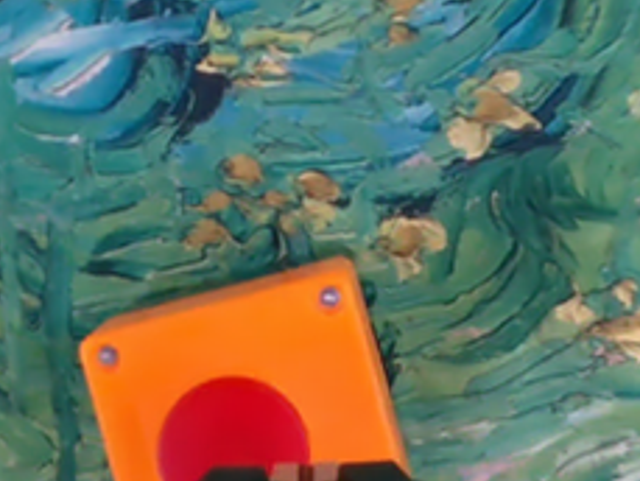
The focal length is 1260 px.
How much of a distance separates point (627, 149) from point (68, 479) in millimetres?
209

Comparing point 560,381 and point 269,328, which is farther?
point 560,381

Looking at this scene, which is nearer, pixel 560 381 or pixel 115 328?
pixel 115 328

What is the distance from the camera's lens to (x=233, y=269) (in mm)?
408

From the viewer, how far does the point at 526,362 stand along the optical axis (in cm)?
40.5

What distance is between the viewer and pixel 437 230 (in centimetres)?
40.2

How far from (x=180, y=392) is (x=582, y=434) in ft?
0.448

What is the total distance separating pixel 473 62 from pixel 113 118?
0.383ft

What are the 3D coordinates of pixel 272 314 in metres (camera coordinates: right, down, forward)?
(-0.013, 0.020, 0.346)

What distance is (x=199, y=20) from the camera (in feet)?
1.308

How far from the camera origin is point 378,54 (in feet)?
1.302

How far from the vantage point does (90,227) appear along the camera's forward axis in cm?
40.9

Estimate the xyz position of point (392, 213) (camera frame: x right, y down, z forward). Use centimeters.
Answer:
(2.3, -0.8, 40.2)

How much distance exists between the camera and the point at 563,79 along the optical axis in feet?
1.292

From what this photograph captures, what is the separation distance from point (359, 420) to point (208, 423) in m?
0.043

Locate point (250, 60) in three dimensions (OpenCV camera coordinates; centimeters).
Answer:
(-2.2, -5.7, 39.9)

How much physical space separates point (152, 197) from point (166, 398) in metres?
0.081

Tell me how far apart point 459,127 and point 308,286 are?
0.086m

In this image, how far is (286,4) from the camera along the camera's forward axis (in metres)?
0.396

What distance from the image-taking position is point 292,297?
345mm

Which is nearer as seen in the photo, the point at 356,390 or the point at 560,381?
the point at 356,390
